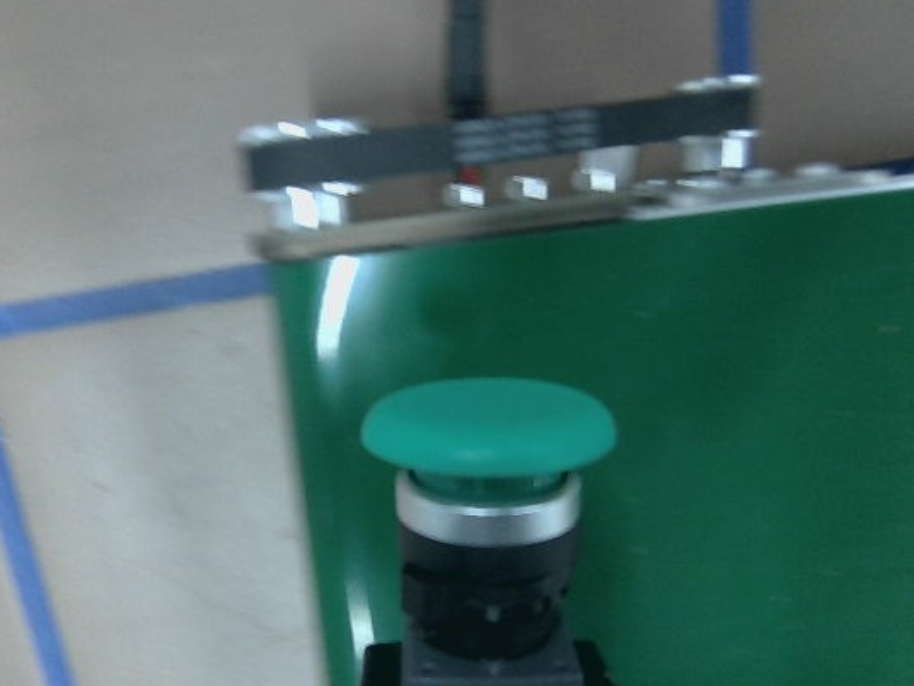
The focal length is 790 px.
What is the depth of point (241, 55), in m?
0.223
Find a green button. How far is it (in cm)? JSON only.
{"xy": [464, 429], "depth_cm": 12.9}
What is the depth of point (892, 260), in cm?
17.6
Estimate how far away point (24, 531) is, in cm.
26.1
